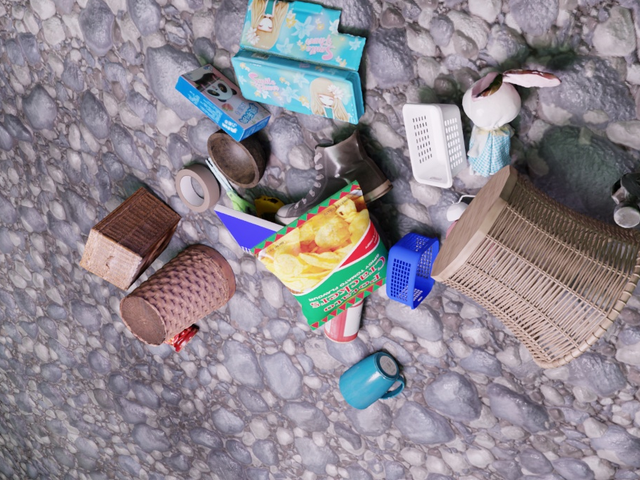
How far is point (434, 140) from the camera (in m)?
0.963
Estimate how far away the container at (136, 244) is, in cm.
135.2
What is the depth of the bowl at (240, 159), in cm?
119.2
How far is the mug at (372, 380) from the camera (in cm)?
127.3
